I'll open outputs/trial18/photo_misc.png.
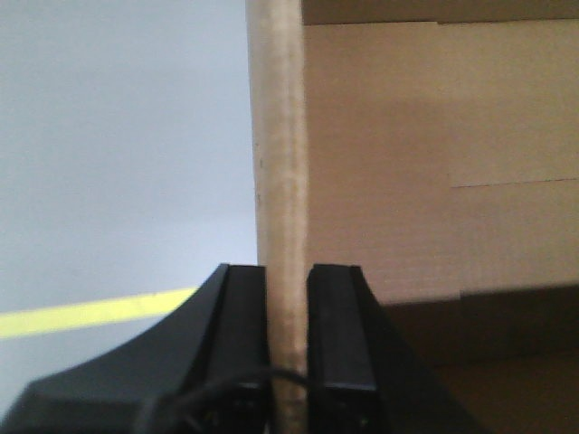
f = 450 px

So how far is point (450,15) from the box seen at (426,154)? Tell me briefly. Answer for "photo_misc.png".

About 4.2 in.

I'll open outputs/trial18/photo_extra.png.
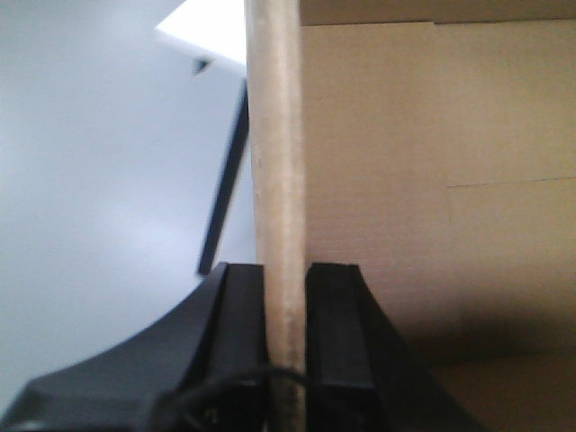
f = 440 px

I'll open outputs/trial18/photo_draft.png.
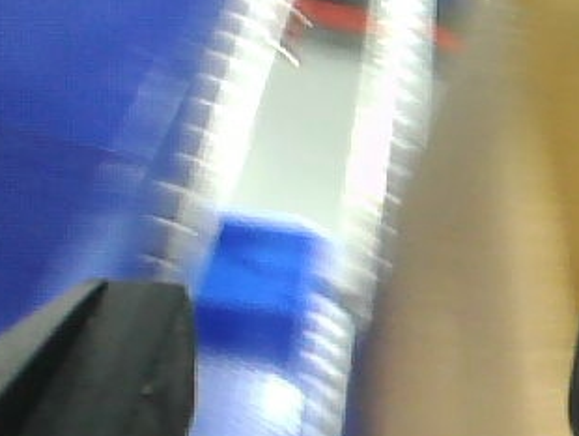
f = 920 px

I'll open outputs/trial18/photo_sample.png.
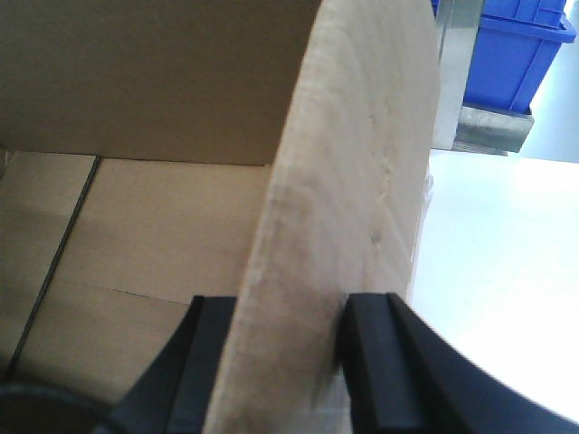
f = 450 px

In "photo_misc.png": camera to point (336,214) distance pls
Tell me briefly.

Somewhere near 12.3 in.

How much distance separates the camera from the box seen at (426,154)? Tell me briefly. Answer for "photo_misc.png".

Roughly 13.0 in from the viewpoint.

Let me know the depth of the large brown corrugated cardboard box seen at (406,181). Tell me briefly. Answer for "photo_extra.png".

About 12.8 in from the camera.

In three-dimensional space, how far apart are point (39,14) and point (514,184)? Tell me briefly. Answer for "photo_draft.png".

Approximately 16.1 in.

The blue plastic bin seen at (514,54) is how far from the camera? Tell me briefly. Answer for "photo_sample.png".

Approximately 29.9 in.

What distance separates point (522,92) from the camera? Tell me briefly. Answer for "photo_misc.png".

The camera is 13.7 in from point (522,92).

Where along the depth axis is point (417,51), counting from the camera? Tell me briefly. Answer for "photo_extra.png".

13.5 in or so.

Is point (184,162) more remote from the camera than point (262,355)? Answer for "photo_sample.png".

yes

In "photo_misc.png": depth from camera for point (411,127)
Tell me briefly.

It's about 13.0 in away.

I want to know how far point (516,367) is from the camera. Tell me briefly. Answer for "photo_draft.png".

9.6 in or so.

